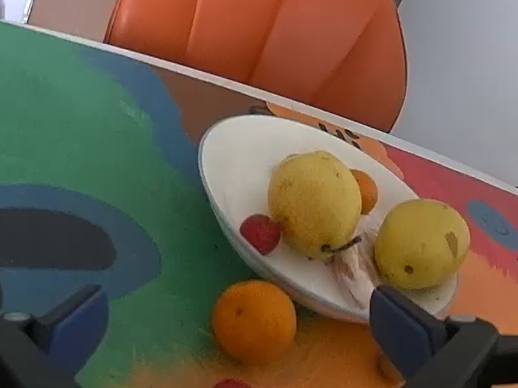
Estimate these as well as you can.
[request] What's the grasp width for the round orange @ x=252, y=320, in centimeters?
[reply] 4.1
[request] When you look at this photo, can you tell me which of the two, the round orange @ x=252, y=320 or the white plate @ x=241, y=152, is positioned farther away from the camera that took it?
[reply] white plate
